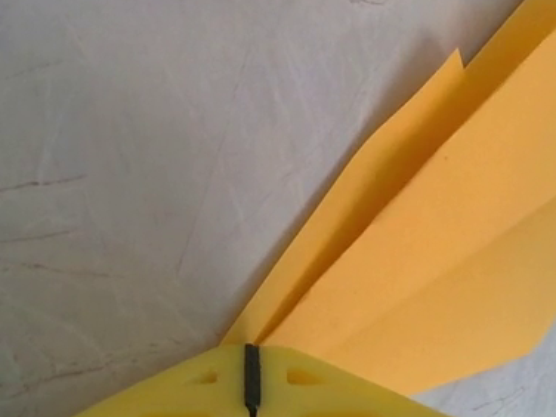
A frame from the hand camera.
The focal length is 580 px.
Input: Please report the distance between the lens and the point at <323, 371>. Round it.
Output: Estimated at 8 centimetres.
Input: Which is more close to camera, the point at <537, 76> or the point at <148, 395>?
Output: The point at <148, 395> is the nearer one.
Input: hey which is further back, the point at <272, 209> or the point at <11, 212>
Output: Farther: the point at <272, 209>
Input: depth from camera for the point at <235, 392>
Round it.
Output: It's 8 centimetres away.
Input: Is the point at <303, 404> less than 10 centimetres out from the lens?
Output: yep
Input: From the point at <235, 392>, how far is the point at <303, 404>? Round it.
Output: That's roughly 1 centimetre.
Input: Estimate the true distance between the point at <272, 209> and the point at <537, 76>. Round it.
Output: 7 centimetres
